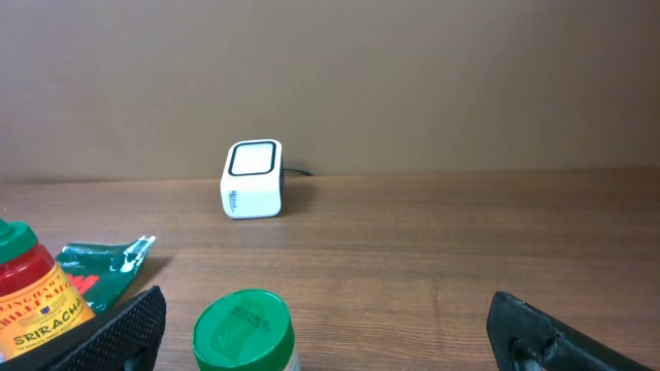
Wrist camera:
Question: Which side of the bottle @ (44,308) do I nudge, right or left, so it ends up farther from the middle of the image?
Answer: right

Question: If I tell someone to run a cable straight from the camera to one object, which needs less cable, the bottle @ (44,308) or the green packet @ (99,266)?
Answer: the bottle

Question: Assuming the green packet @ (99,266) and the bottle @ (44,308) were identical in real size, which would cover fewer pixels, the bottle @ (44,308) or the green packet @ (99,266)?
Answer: the green packet

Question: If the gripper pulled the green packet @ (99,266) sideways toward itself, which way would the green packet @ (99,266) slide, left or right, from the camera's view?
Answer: right

